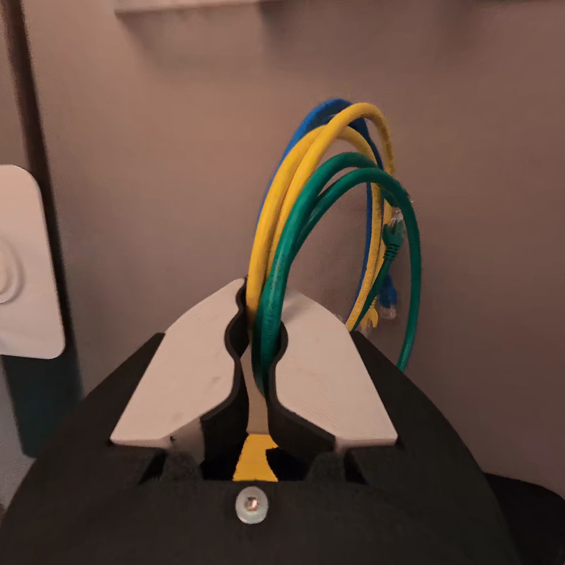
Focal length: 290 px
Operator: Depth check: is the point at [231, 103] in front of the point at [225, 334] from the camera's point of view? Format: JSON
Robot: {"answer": false}
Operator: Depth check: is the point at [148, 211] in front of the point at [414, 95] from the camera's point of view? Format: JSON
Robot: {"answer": false}
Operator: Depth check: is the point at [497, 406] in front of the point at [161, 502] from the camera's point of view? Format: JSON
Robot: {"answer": false}
